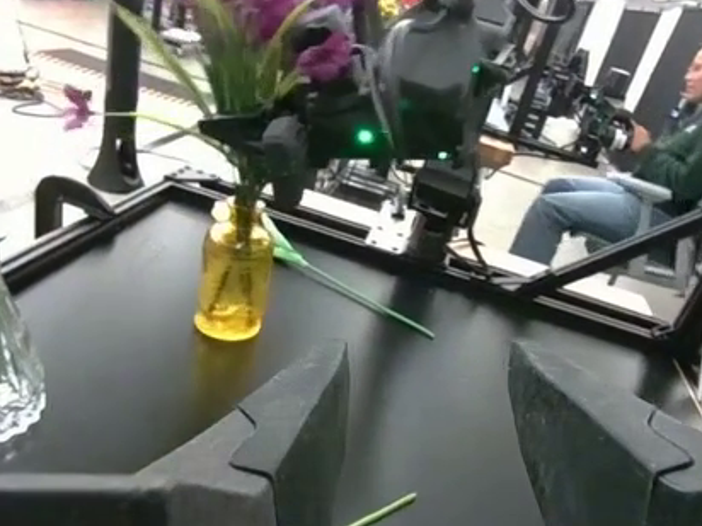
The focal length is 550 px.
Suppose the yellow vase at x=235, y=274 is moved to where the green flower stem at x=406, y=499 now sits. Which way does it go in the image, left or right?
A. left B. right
B.
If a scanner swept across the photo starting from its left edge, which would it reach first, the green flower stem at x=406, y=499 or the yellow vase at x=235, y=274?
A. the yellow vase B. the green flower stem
A.
